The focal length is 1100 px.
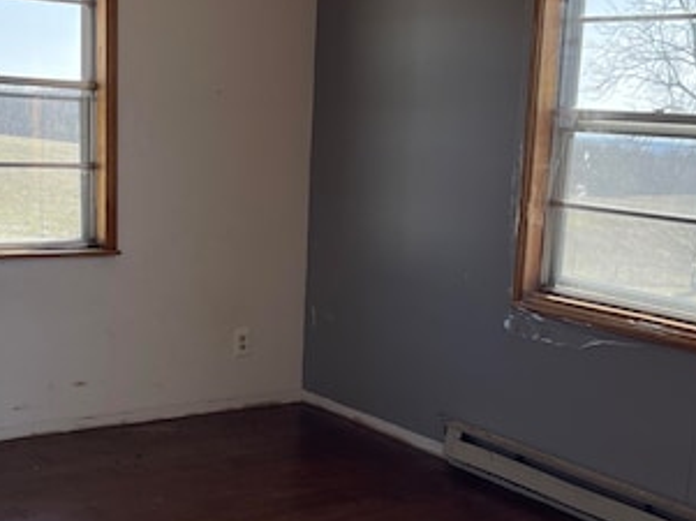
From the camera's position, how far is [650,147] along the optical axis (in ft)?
11.8

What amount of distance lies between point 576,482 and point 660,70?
1406mm

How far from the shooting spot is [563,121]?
153 inches

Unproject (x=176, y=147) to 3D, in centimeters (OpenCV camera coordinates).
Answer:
(-70, -46, 458)

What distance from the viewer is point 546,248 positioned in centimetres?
394

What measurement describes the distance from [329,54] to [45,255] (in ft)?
4.91

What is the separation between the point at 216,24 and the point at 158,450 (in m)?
1.75

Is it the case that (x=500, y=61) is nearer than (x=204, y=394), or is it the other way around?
(x=500, y=61)

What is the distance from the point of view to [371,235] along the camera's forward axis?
4.67 m

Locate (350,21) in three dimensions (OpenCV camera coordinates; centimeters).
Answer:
(1, -100, 473)

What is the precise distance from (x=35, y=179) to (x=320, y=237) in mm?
1263

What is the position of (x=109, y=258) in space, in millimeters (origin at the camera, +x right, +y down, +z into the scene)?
(-953, -5, 4478)

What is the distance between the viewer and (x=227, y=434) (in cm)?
455

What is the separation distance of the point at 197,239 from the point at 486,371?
54.8 inches

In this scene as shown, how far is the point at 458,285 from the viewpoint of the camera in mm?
4236

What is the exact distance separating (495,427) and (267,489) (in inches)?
35.0

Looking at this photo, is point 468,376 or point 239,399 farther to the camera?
point 239,399

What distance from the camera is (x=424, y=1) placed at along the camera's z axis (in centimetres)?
436

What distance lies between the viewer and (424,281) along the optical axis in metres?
4.40

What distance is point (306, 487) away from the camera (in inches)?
154
